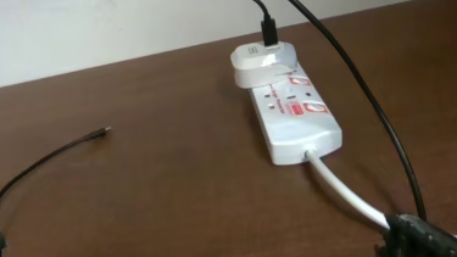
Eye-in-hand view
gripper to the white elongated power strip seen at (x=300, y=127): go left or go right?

right

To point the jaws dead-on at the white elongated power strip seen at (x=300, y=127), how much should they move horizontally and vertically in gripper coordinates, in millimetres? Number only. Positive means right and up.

[94, -107]

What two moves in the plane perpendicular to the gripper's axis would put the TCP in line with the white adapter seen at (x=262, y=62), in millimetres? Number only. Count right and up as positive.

[71, -78]

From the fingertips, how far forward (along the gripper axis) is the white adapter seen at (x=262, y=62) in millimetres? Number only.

320

